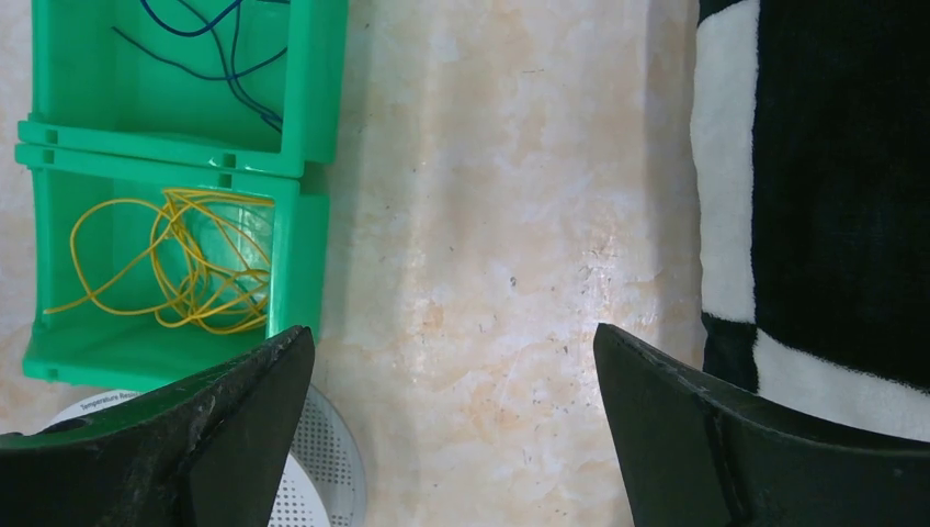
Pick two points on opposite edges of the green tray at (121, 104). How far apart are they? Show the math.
Actual size ≈ 16.6 cm
Edges: (33, 61), (340, 90)
Size in the image = √((340 − 33)² + (90 − 61)²) = 308 px
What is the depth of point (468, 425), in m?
0.321
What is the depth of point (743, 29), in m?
0.209
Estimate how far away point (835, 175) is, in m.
0.169
